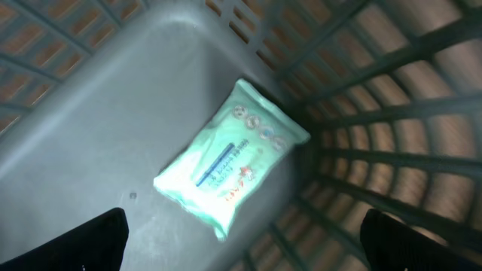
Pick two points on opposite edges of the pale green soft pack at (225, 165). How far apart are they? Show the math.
Physical span ≈ 12.1 cm
Edge pixels: (188, 210), (275, 106)
Span in pixels = √((275 − 188)² + (210 − 106)²) = 136 px
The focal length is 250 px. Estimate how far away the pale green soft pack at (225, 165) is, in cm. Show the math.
Distance from the camera = focal length × physical span / span in pixels = 250 × 12.1 / 136 = 22.2 cm
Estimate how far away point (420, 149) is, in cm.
13.6
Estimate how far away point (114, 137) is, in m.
0.227
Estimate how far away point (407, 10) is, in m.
0.105
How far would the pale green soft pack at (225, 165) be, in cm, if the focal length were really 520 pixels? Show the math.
Distance from the camera = focal length × physical span / span in pixels = 520 × 12.1 / 136 = 46.3 cm
